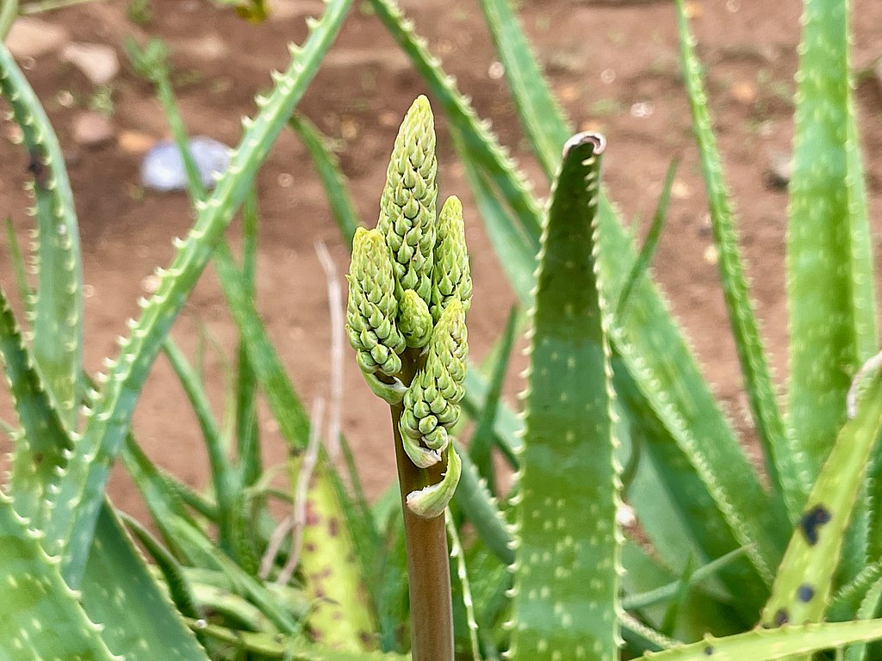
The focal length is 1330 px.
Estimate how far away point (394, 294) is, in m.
0.278
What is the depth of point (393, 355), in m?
0.279
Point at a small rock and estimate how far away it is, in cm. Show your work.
Location: (172, 163)
Opposite edges: (141, 174), (228, 153)
Size in pixels = √((228 - 141)² + (174 - 153)²) = 89 px
True size ≈ 7.5 cm
Distance = focal length · true size / size in pixels = 1330 · 7.5 / 89 = 112.1 cm
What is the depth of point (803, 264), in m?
0.498
